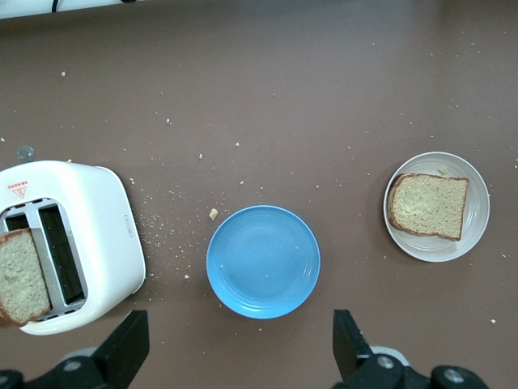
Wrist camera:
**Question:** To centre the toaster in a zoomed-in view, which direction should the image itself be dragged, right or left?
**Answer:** right

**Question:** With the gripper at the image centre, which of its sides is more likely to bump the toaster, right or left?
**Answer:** left

